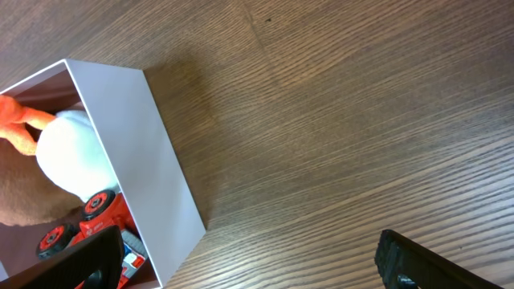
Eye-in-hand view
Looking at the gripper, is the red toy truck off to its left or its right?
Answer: left
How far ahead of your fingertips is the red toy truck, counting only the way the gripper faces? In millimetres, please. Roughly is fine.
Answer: 108 millimetres
